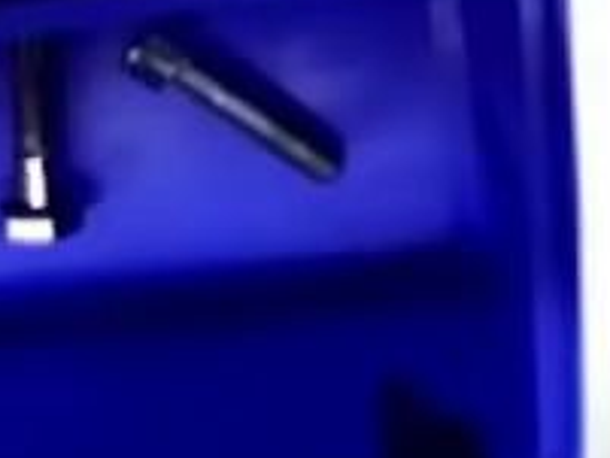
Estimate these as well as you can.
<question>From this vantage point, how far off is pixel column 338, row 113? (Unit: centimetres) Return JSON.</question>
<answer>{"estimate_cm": 24.2}</answer>
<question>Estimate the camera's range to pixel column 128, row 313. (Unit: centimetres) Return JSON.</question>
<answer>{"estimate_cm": 26.0}</answer>
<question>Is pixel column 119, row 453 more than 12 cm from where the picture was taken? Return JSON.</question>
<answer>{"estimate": true}</answer>
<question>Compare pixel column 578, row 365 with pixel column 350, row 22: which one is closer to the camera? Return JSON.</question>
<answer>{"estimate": "pixel column 578, row 365"}</answer>
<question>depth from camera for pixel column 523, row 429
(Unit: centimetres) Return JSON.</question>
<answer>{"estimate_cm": 20.9}</answer>
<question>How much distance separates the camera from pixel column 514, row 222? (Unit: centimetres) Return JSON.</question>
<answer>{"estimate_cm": 20.4}</answer>
